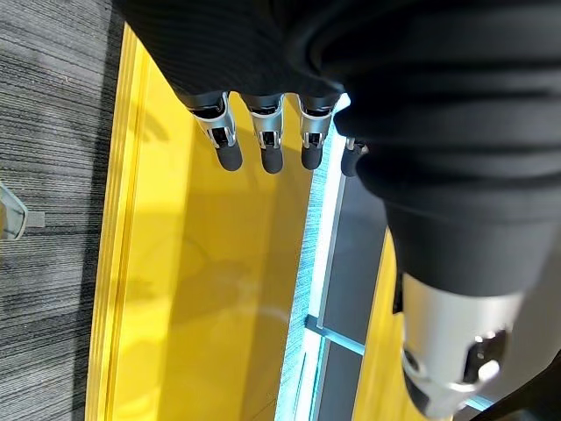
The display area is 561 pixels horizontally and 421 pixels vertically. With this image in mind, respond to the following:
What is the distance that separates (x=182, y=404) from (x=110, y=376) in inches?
6.43

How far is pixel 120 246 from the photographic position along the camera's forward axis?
32.7 centimetres

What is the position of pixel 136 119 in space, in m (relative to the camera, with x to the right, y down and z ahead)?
(-0.174, -0.123, 0.319)

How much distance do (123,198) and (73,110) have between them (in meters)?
0.23

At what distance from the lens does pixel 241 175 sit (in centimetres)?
49.1

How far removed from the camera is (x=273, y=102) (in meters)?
0.14

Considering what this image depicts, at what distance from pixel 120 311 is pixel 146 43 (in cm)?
34.7

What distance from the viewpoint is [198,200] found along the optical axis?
417mm

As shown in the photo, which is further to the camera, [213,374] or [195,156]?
[213,374]

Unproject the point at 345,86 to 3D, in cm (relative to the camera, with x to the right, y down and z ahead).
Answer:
(1.3, -3.1, 6.1)

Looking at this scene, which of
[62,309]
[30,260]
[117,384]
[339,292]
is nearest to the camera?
[117,384]

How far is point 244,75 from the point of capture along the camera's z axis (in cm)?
8.5

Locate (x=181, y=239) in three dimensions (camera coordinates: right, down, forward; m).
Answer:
(-0.154, 0.020, 0.401)

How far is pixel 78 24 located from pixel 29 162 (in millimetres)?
222

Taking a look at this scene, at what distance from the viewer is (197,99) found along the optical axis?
4.32 inches

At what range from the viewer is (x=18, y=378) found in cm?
41.8

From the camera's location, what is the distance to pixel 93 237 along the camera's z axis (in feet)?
1.56

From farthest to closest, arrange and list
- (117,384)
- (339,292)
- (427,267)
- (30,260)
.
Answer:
(339,292)
(30,260)
(117,384)
(427,267)

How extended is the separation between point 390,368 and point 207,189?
355 millimetres

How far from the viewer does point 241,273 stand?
53.2 cm

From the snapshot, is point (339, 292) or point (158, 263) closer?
point (158, 263)

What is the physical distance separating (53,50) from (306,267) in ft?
3.05

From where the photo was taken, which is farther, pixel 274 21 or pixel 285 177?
pixel 285 177
